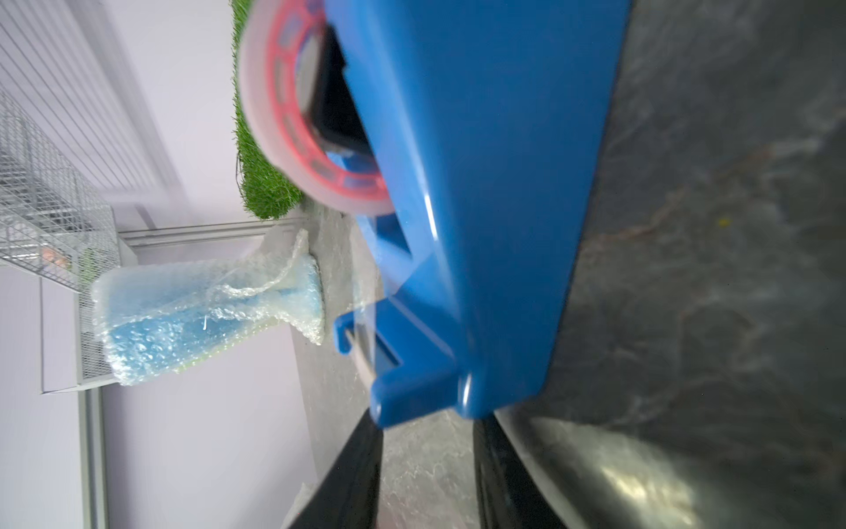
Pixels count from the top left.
**The bubble wrap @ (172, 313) sits on which side of the fingers, left or right?**
left

**Would a 0.06 m advance of the TCP along its approach vector fall short of the bubble wrap?**
yes

